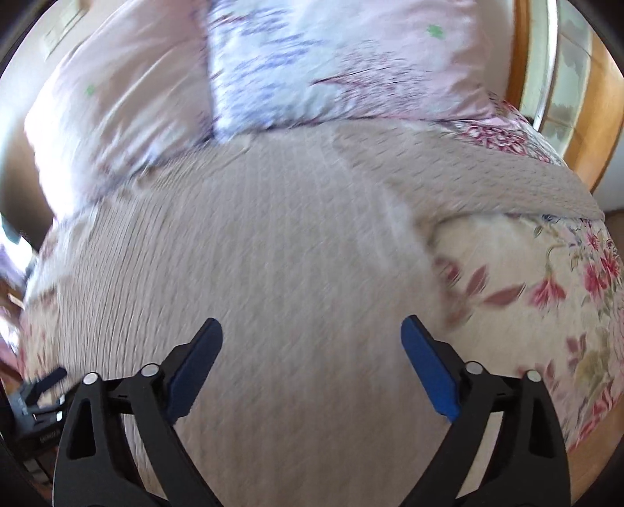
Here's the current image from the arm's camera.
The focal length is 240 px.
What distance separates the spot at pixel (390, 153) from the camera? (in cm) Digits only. 21.0
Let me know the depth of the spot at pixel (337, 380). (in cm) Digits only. 11.7
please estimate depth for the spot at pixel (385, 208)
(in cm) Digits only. 17.3
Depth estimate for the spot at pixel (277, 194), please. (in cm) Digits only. 20.9
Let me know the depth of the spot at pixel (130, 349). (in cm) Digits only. 14.7
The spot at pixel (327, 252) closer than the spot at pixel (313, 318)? no
